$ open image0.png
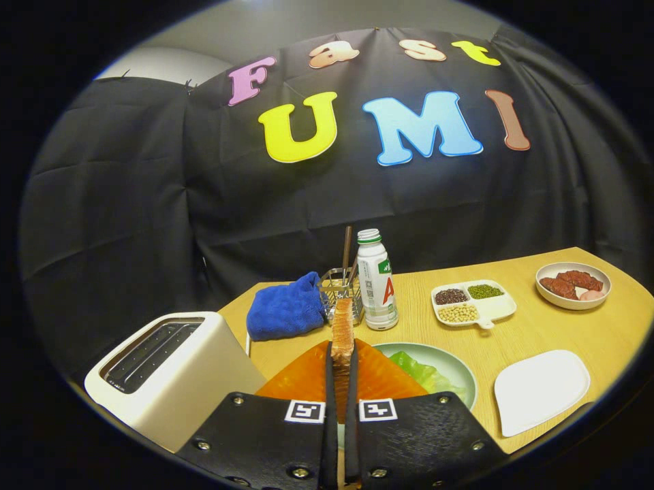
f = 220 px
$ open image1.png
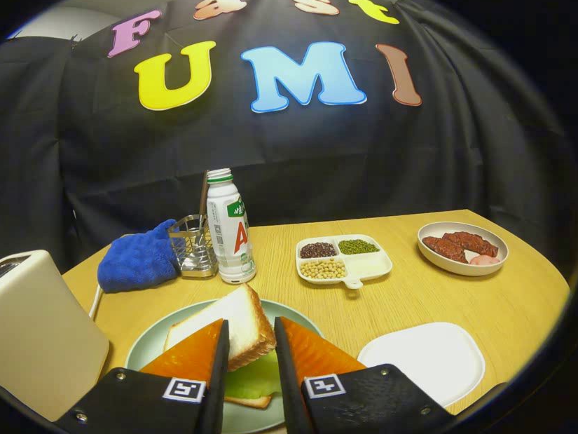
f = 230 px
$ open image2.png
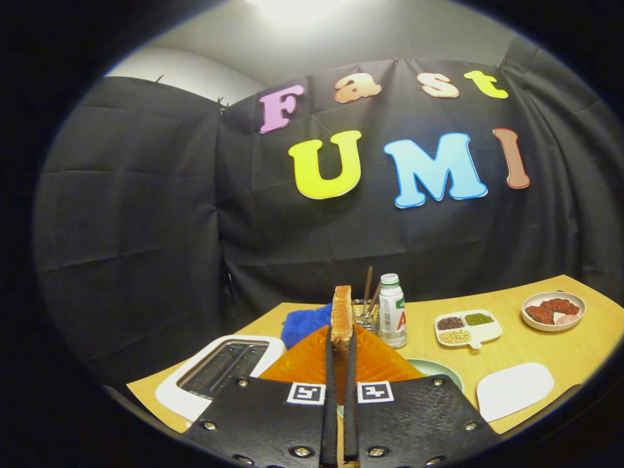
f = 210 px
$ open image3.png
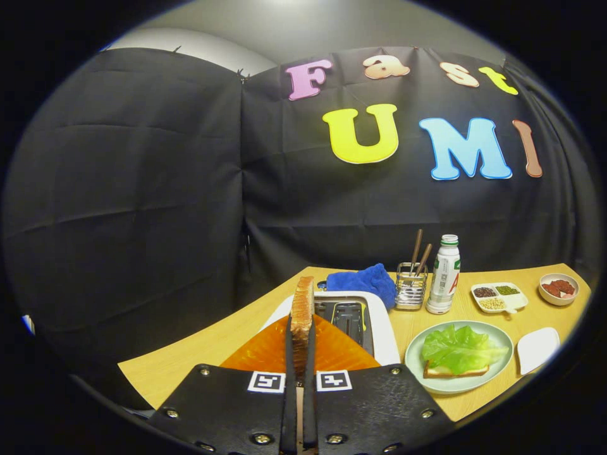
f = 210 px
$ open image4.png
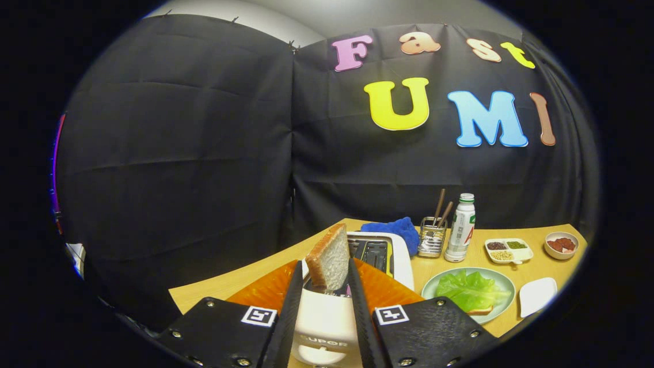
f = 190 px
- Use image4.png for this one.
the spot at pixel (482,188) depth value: 58.2 cm.
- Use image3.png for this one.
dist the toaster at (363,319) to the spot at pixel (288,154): 86.2 cm.
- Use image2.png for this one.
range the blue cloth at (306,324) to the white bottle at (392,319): 21.8 cm.
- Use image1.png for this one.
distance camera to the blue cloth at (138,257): 34.9 cm.
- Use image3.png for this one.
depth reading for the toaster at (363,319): 17.7 cm.
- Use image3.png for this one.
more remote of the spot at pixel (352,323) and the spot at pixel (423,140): The spot at pixel (423,140).
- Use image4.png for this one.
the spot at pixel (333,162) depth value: 95.4 cm.
